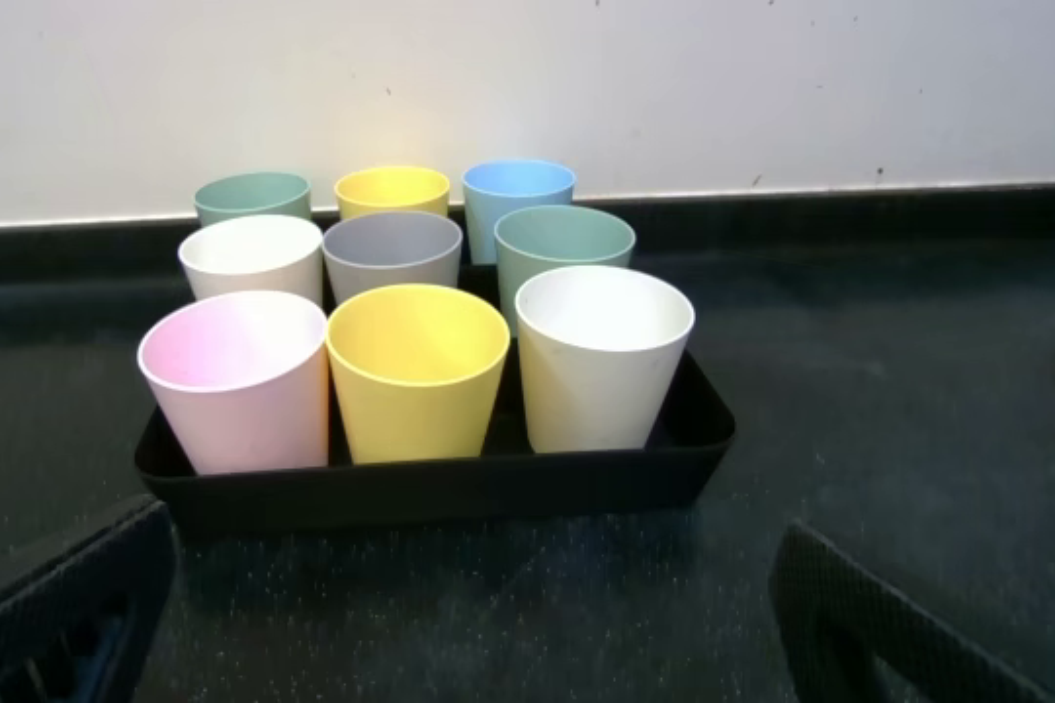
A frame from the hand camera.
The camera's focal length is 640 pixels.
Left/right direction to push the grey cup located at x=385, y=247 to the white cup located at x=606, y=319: right.
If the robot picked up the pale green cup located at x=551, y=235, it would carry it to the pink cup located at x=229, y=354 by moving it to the left in the frame.
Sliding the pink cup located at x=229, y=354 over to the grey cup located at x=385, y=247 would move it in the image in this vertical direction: up.
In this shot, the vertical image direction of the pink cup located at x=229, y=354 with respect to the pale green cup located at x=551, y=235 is down.
